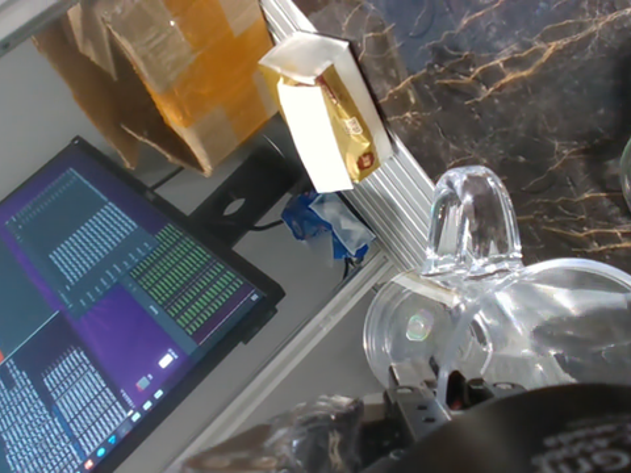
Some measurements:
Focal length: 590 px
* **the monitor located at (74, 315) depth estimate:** 26.5 inches.
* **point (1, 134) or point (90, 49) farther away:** Point (1, 134).
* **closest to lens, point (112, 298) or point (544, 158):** Point (544, 158).
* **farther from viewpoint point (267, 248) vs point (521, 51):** Point (267, 248).
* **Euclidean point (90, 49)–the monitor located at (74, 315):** 11.7 inches.
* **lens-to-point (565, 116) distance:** 14.8 inches.
